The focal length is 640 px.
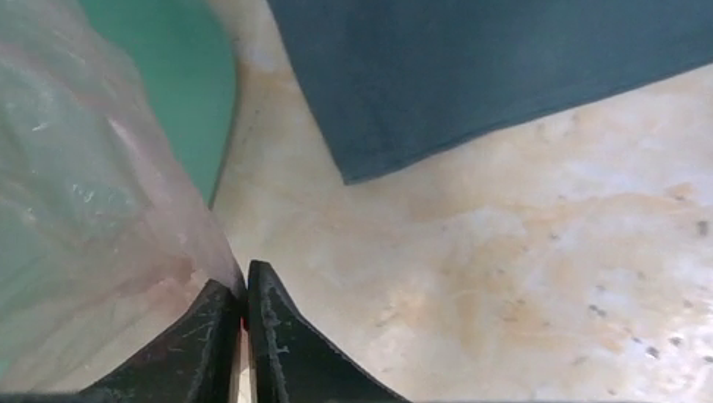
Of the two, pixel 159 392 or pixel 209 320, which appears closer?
pixel 159 392

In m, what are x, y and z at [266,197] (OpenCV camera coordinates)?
(-0.037, -0.002, 0.257)

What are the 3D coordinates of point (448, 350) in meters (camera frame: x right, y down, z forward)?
(0.032, 0.054, 0.238)

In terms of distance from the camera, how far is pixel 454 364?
9.36 inches

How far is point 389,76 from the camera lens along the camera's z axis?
238 millimetres

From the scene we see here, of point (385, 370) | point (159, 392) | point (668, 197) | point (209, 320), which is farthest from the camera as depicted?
point (385, 370)

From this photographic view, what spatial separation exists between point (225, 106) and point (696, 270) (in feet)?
0.56

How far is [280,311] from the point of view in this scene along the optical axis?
11.1cm

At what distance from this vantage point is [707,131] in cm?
21.4

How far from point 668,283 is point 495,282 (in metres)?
0.05

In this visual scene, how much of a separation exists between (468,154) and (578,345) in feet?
0.24

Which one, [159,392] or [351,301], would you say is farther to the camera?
[351,301]

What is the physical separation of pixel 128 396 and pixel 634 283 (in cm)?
18.9

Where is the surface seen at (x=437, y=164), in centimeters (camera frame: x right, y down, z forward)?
(2.9, -1.3, 23.7)

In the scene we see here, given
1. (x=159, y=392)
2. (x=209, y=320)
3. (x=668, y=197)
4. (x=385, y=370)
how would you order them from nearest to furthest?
1. (x=159, y=392)
2. (x=209, y=320)
3. (x=668, y=197)
4. (x=385, y=370)

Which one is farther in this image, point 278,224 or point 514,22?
point 278,224

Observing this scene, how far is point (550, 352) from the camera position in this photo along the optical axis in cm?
22.9

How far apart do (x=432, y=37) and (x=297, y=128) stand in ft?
0.20

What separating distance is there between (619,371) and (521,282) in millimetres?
41

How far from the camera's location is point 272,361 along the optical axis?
89mm

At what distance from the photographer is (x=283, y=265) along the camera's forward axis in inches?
10.05

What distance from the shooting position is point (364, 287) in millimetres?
246

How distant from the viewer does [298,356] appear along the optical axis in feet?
0.30
